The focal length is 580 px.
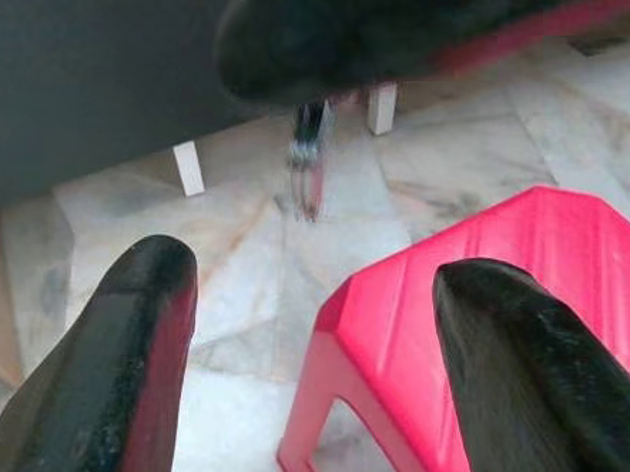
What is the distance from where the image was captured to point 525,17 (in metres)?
0.09

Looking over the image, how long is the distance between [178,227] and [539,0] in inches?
39.93

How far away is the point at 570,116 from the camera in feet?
3.98

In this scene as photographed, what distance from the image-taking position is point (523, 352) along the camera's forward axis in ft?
0.24

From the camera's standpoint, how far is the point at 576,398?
0.07 meters

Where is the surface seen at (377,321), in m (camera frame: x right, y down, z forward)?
(0.046, 0.064, 0.437)

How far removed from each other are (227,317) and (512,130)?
69.0cm

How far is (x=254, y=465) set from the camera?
79.6 cm

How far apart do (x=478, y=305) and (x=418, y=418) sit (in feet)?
1.07

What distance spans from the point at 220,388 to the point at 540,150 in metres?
0.76

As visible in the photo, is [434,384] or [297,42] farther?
[434,384]

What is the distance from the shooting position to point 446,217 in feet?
3.47

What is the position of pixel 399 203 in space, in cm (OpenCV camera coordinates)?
(15.5, -6.1, 108.0)

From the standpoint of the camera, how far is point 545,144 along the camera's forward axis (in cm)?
116.7

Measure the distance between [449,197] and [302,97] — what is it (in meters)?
1.01

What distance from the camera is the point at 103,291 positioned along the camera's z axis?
7.8cm

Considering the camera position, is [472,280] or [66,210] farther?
[66,210]

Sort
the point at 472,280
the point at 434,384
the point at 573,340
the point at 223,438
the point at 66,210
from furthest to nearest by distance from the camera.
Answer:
the point at 66,210 > the point at 223,438 > the point at 434,384 > the point at 472,280 > the point at 573,340

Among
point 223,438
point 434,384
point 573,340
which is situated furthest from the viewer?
point 223,438

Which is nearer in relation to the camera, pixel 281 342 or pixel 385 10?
pixel 385 10

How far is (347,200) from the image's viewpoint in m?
1.09

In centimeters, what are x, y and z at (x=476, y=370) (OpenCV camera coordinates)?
(2.4, 2.0, 8.7)
